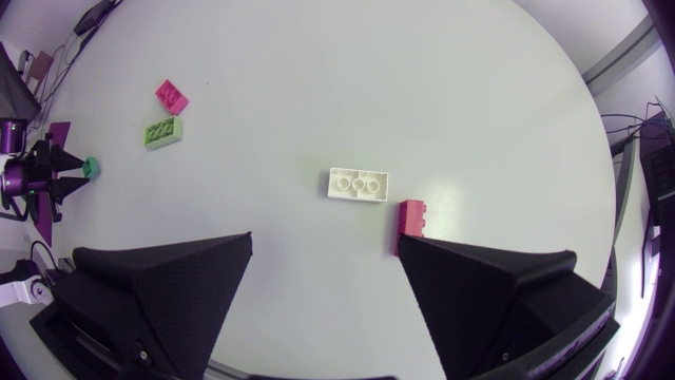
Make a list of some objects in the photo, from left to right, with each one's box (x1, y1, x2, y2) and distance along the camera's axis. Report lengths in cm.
light green toy brick: [143, 116, 182, 150], 28.1 cm
pink toy brick: [155, 79, 188, 115], 29.3 cm
white toy brick: [327, 168, 389, 203], 26.1 cm
pink toy brick: [394, 200, 426, 256], 23.5 cm

